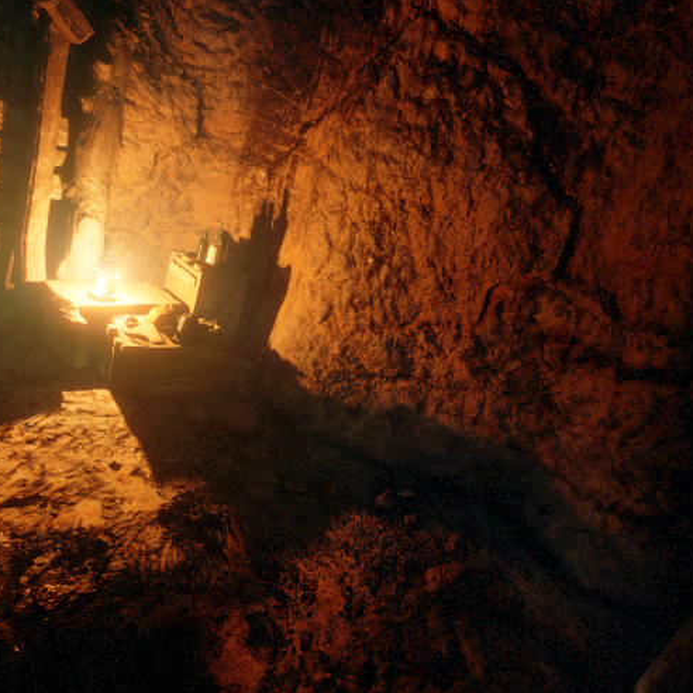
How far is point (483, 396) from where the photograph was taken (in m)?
3.91

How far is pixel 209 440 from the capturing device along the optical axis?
150 inches

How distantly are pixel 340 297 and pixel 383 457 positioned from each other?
160cm

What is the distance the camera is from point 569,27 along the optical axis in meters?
2.93

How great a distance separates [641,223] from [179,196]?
499 cm

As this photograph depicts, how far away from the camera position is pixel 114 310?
4307 mm

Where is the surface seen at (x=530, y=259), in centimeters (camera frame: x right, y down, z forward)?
(141, -67, 338)

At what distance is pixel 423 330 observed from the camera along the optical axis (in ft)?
13.4

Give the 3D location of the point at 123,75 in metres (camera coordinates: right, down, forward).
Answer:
(-1.96, -2.40, 3.99)

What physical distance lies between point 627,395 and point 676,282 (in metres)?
0.86

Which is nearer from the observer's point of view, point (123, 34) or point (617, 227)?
point (617, 227)

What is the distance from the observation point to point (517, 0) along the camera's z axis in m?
3.01

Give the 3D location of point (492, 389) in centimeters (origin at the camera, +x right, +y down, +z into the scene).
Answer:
(127, 37, 386)

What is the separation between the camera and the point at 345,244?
4.24m

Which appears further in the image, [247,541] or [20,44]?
[20,44]

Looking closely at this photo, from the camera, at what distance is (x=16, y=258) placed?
14.0 feet

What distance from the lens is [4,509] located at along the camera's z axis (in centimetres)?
270

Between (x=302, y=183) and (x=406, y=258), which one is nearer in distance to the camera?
(x=406, y=258)

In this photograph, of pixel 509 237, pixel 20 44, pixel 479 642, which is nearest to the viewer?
pixel 479 642

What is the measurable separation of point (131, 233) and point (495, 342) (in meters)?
4.61

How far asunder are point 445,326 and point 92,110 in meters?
3.65

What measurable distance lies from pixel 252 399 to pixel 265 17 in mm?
4143

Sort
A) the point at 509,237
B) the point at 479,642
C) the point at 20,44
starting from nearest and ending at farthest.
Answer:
the point at 479,642 < the point at 509,237 < the point at 20,44
